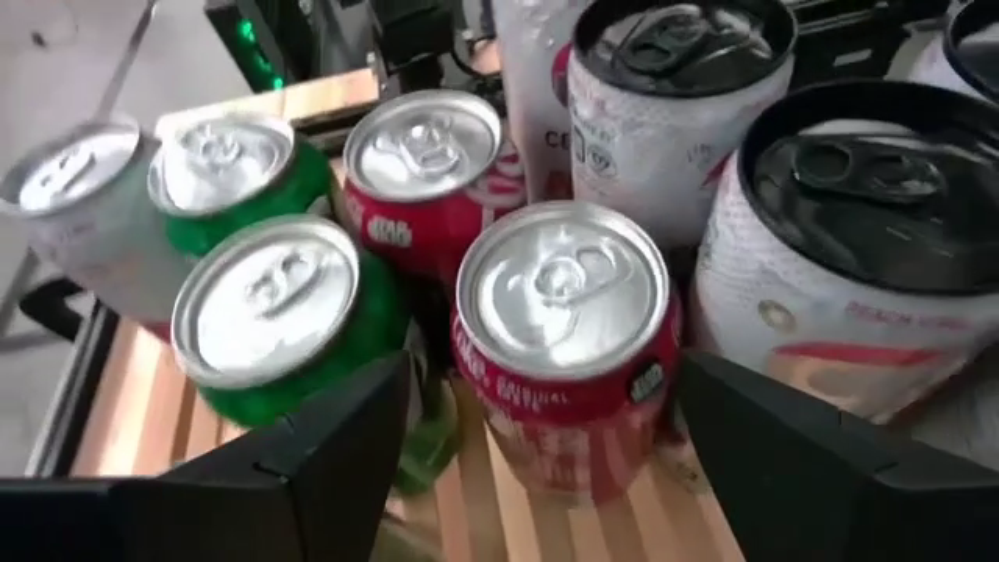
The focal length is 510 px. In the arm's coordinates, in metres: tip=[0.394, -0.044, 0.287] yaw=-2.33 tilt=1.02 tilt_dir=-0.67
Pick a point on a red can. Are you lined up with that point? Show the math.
Red can: at (564, 337)
Spot straight below the gripper: (549, 373)
Error right in the image ≈ 0.004 m
Error up in the image ≈ 0.008 m
Image right, in the arm's axes = (cos(yaw), sin(yaw)) = (cos(-2.33), sin(-2.33)) = (-0.688, -0.725)
Image up, in the arm's axes = (-sin(yaw), cos(yaw)) = (0.725, -0.688)
Move = error right × image right + error up × image up = 0.004 × (-0.688, -0.725) + 0.008 × (0.725, -0.688) = (0.003, -0.008) m
Goal = tip + move = (0.394, -0.044) + (0.003, -0.008) = (0.397, -0.052) m
Length of the move = √(0.003² + (-0.008)²) = 0.009 m
Lined up (within 0.02 m)? 0.009 < 0.02, so yes
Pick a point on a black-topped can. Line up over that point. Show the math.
Black-topped can: at (874, 234)
Spot straight below the gripper: (549, 373)
Error right in the image ≈ 0.059 m
Error up in the image ≈ 0.008 m
Image right, in the arm's axes = (cos(yaw), sin(yaw)) = (cos(-2.33), sin(-2.33)) = (-0.688, -0.725)
Image up, in the arm's axes = (-sin(yaw), cos(yaw)) = (0.725, -0.688)
Move = error right × image right + error up × image up = 0.059 × (-0.688, -0.725) + 0.008 × (0.725, -0.688) = (-0.035, -0.048) m
Goal = tip + move = (0.394, -0.044) + (-0.035, -0.048) = (0.359, -0.092) m
Length of the move = √((-0.035)² + (-0.048)²) = 0.059 m
Lined up to begin with (within 0.02 m)? 0.059 ≥ 0.02, so no
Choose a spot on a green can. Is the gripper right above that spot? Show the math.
Green can: at (275, 313)
Spot straight below the gripper: (549, 373)
Error right in the image ≈ -0.073 m
Error up in the image ≈ 0.026 m
Image right, in the arm's axes = (cos(yaw), sin(yaw)) = (cos(-2.33), sin(-2.33)) = (-0.688, -0.725)
Image up, in the arm's axes = (-sin(yaw), cos(yaw)) = (0.725, -0.688)
Move = error right × image right + error up × image up = -0.073 × (-0.688, -0.725) + 0.026 × (0.725, -0.688) = (0.069, 0.035) m
Goal = tip + move = (0.394, -0.044) + (0.069, 0.035) = (0.463, -0.009) m
Length of the move = √(0.069² + 0.035²) = 0.077 m
Lined up (within 0.02 m)? 0.077 ≥ 0.02, so no
